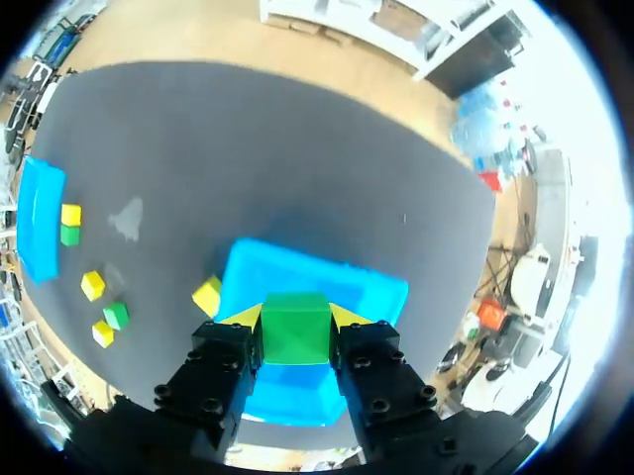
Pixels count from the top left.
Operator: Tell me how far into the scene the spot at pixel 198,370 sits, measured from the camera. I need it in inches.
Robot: About 2.4 in from the camera.
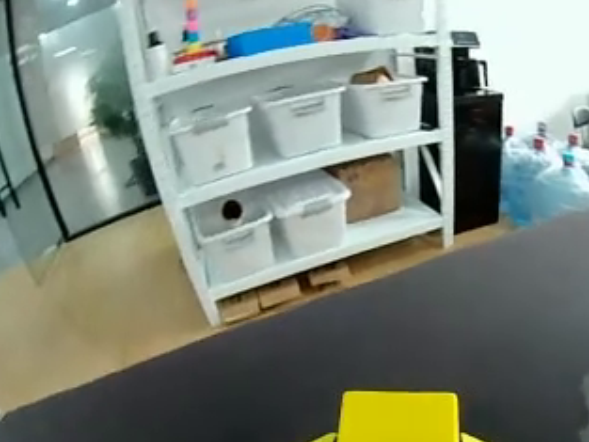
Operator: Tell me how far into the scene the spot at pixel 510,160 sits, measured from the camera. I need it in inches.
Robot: About 67.6 in from the camera.
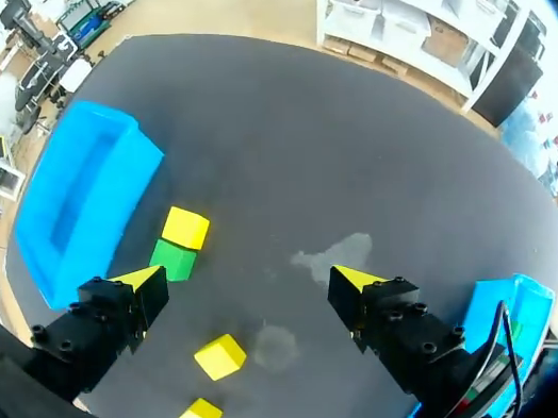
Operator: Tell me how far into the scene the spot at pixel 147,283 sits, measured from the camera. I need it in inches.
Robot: About 3.3 in from the camera.
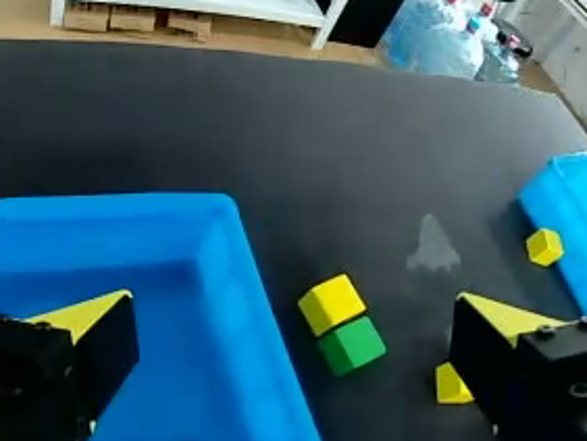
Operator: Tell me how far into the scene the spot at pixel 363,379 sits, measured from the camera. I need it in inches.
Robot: About 12.1 in from the camera.
